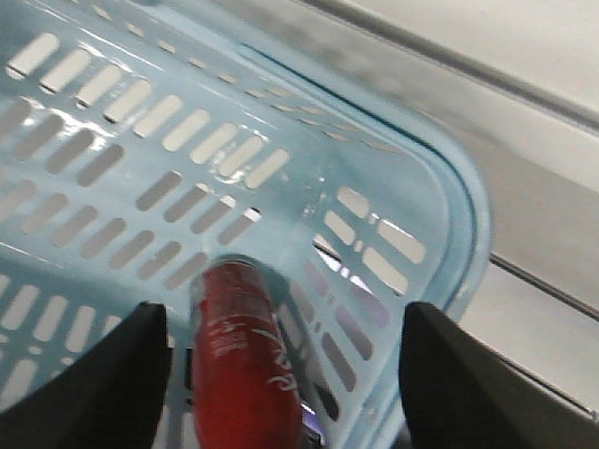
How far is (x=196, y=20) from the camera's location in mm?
175

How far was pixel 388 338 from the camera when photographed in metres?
0.237

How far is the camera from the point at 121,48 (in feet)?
1.079

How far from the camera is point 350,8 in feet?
0.805

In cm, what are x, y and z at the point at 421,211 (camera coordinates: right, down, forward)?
(5.0, -0.5, 23.1)

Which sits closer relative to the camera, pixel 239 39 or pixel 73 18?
pixel 239 39

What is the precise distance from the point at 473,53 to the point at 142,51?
7.81 inches

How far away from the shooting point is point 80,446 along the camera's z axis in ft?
0.233

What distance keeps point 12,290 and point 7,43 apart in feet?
0.491

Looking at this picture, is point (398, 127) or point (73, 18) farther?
point (73, 18)

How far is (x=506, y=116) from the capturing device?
23.1 centimetres

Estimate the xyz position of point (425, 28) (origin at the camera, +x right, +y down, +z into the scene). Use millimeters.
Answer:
(53, -83, 235)

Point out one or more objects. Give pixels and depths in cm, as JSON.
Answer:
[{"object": "light blue slotted plastic basket", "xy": [434, 178], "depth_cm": 20.4}, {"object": "slim red coke bottle", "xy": [244, 385], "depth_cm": 26.0}]

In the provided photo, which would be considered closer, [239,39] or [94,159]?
[239,39]

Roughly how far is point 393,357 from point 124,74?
232 mm

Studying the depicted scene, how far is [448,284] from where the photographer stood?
205 mm

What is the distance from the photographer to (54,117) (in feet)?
1.100
